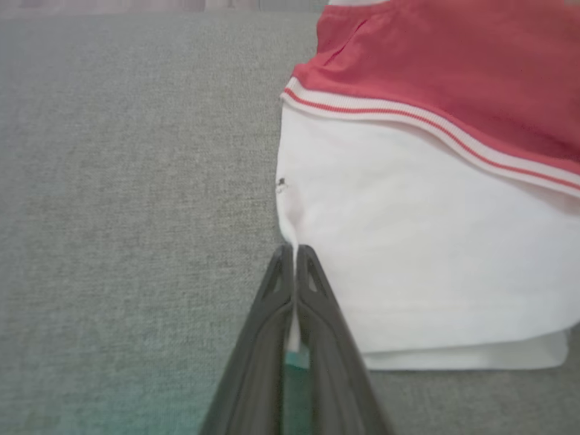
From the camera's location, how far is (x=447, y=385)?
0.086 meters

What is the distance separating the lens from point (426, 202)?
119 millimetres

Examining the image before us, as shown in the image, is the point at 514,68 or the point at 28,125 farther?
the point at 28,125

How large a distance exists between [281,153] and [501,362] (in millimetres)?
113

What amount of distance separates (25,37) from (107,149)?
18.1 centimetres

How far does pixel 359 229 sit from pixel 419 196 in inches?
1.24

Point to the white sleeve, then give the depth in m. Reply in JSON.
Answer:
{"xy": [451, 241], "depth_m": 0.108}

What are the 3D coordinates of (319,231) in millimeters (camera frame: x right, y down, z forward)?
(11, 5, 111)

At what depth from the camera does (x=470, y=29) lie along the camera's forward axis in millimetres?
129

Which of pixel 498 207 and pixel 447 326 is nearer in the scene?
pixel 447 326

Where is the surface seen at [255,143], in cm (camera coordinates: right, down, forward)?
(-1.6, -3.5, 14.0)

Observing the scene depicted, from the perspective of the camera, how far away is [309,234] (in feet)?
0.360

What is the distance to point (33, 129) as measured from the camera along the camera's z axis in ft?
0.478

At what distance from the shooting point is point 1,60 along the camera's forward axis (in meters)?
0.196

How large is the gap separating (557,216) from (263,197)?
0.119 metres

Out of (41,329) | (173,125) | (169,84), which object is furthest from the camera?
(169,84)

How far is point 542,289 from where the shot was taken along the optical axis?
97 mm

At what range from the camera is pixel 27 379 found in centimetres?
8.1
